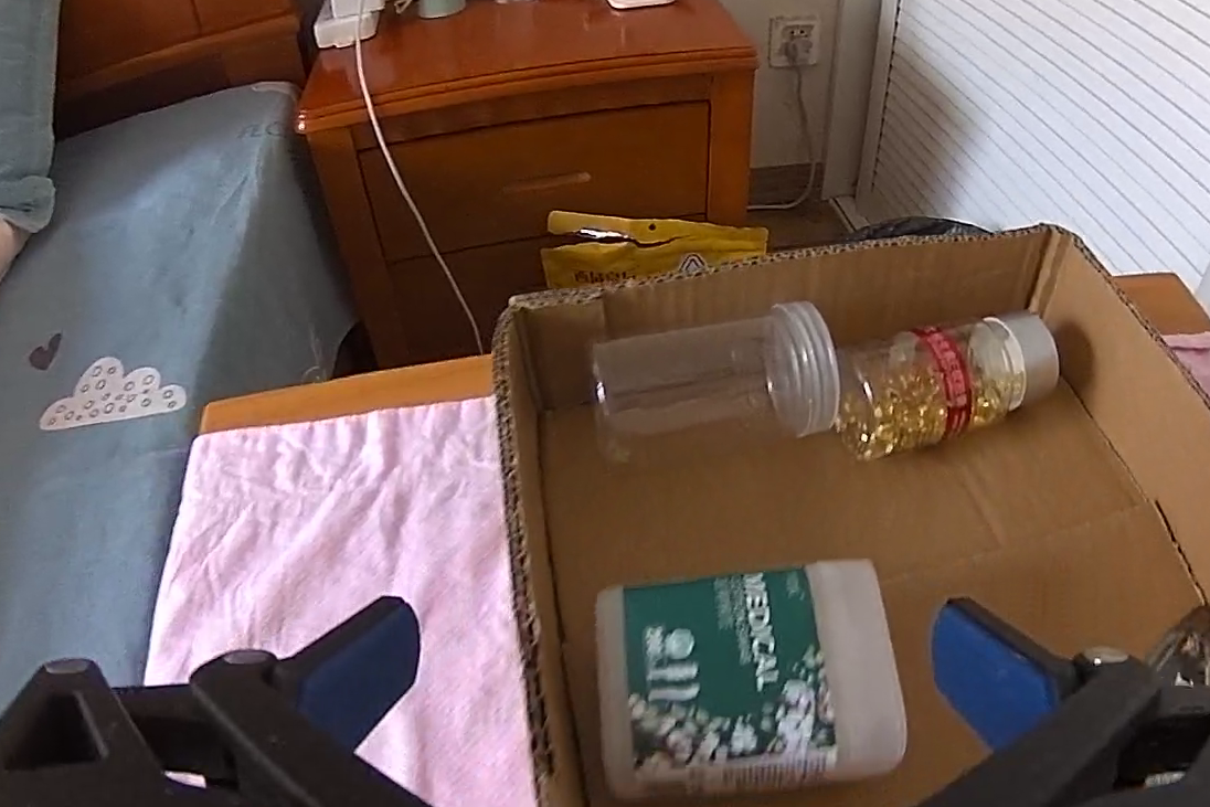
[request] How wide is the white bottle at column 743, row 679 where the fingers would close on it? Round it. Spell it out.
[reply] eight centimetres
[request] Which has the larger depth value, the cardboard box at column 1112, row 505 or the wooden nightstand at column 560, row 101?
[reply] the wooden nightstand
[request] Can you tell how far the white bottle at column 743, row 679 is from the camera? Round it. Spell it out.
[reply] twenty-two centimetres
